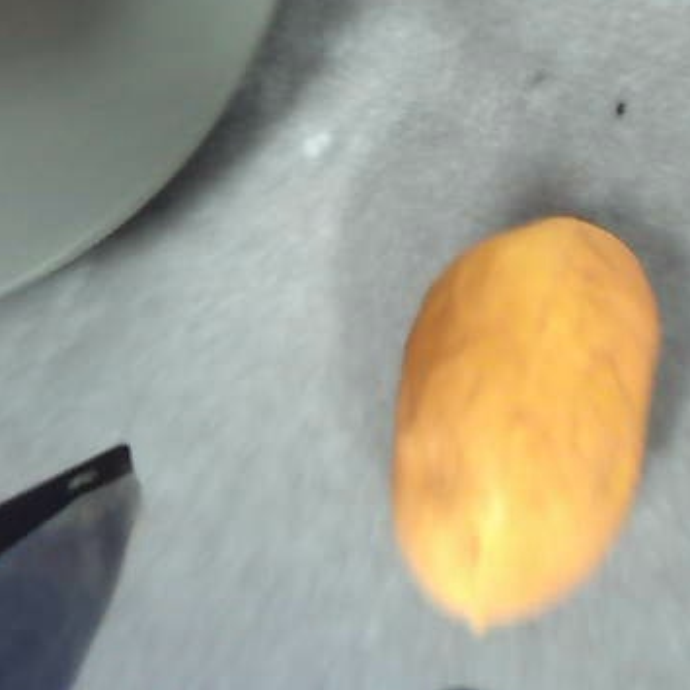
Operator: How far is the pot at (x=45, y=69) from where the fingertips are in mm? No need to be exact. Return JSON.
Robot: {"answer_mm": 105}
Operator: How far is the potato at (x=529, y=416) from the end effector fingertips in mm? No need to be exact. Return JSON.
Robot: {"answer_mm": 49}
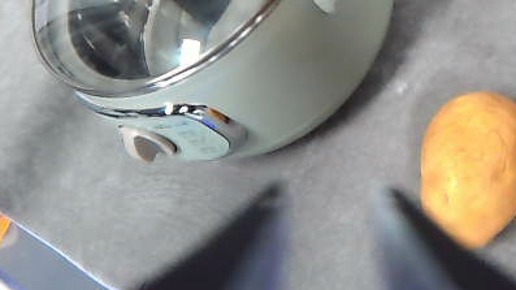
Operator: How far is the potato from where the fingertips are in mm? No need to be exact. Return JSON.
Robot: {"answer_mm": 201}
